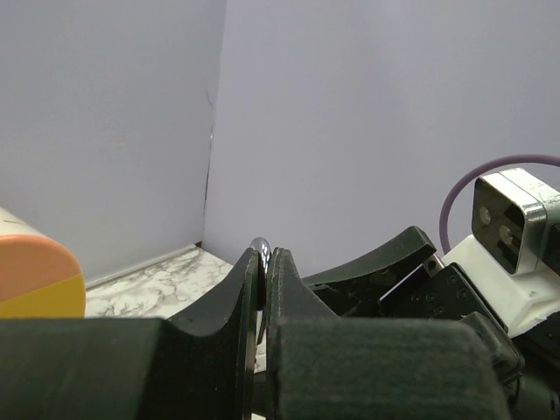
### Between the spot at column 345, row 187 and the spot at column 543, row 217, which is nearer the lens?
The spot at column 543, row 217

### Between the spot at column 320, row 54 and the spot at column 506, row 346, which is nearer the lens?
The spot at column 506, row 346

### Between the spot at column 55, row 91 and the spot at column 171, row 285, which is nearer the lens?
The spot at column 55, row 91

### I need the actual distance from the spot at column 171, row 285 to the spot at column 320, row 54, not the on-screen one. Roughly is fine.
599 mm

